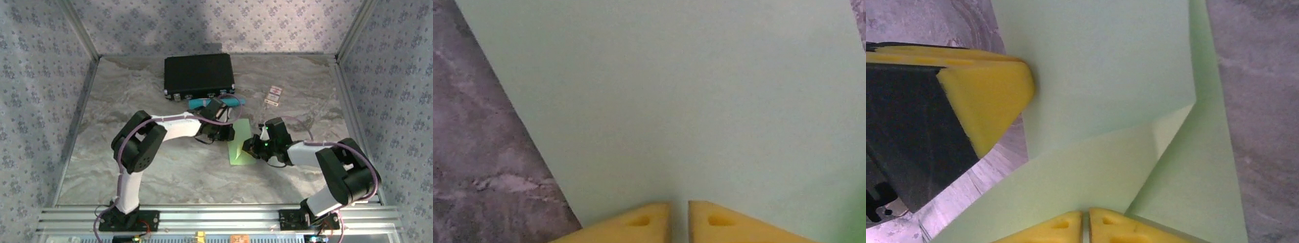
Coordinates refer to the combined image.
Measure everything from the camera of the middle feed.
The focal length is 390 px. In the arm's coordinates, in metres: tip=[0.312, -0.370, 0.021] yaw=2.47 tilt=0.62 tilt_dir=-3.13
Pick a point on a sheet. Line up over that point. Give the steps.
Sheet: at (667, 38)
Where the gripper would land: (672, 218)
Offset right in the picture ~ -0.002 m
Offset up in the picture ~ 0.044 m
Picture right, in the arm's axes = (cos(yaw), sin(yaw)) = (cos(2.47), sin(2.47)) = (-0.783, 0.622)
Picture up, in the arm's axes = (-sin(yaw), cos(yaw)) = (-0.622, -0.783)
Move = offset right * picture right + offset up * picture up = -0.002 * (-0.783, 0.622) + 0.044 * (-0.622, -0.783) = (-0.026, -0.036) m
Target = tip + move = (0.312, -0.370) + (-0.026, -0.036) = (0.286, -0.406) m
Distance to move = sqrt((-0.026)**2 + (-0.036)**2) = 0.044 m
Lined up before the move (within 0.02 m)? 0.044 >= 0.02, so no
